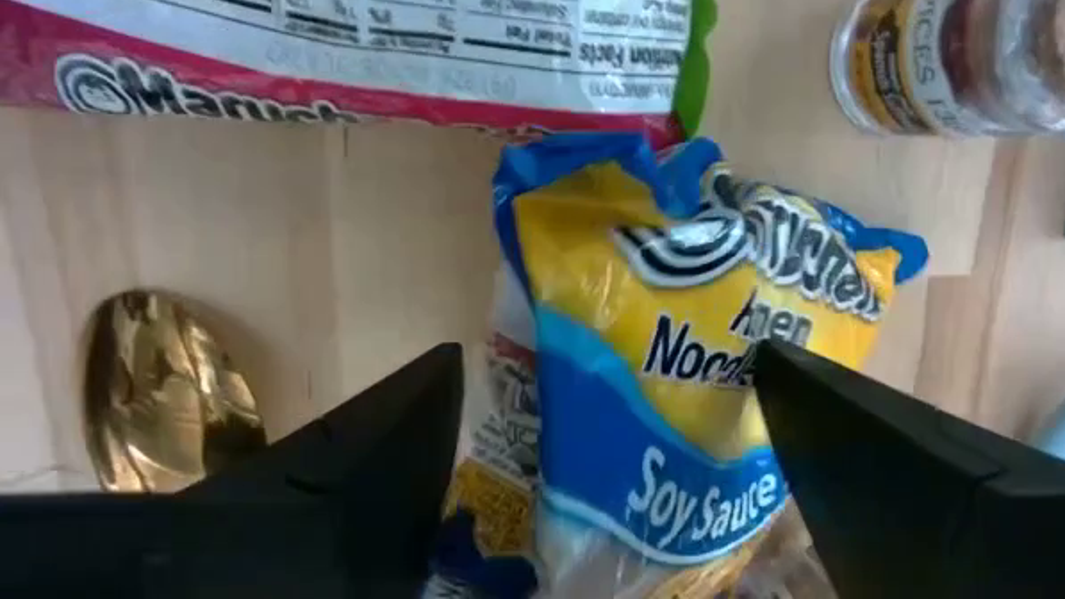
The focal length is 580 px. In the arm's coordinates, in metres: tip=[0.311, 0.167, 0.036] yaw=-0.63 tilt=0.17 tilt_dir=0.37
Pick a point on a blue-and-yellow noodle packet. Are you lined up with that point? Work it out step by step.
Blue-and-yellow noodle packet: at (680, 261)
Where the gripper would land: (624, 374)
Offset right in the picture ≈ 0.005 m
Offset up in the picture ≈ 0.025 m
Picture right, in the arm's axes = (cos(yaw), sin(yaw)) = (cos(-0.63), sin(-0.63)) = (0.808, -0.589)
Picture up, in the arm's axes = (-sin(yaw), cos(yaw)) = (0.589, 0.808)
Move = offset right * picture right + offset up * picture up = 0.005 * (0.808, -0.589) + 0.025 * (0.589, 0.808) = (0.019, 0.017) m
New position = tip + move = (0.311, 0.167) + (0.019, 0.017) = (0.330, 0.184) m
Distance to move = sqrt(0.019^2 + 0.017^2) = 0.025 m
Lined up (within 0.02 m)? 0.025 >= 0.02, so no
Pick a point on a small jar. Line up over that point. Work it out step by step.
Small jar: at (989, 45)
Where the gripper would land: (624, 374)
Offset right in the picture ≈ 0.067 m
Offset up in the picture ≈ 0.060 m
Picture right, in the arm's axes = (cos(yaw), sin(yaw)) = (cos(-0.63), sin(-0.63)) = (0.808, -0.589)
Picture up, in the arm's axes = (-sin(yaw), cos(yaw)) = (0.589, 0.808)
Move = offset right * picture right + offset up * picture up = 0.067 * (0.808, -0.589) + 0.060 * (0.589, 0.808) = (0.089, 0.009) m
New position = tip + move = (0.311, 0.167) + (0.089, 0.009) = (0.400, 0.176) m
Distance to move = sqrt(0.089^2 + 0.009^2) = 0.089 m
Already lined up (within 0.02 m)? 0.089 >= 0.02, so no
